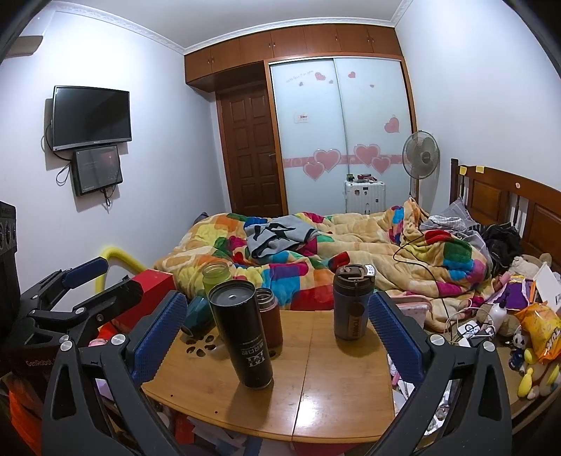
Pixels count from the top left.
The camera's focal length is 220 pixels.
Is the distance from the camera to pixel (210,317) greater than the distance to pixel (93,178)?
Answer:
no
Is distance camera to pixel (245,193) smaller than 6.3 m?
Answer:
yes
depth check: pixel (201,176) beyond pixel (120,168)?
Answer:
yes
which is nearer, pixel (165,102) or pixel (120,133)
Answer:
pixel (120,133)
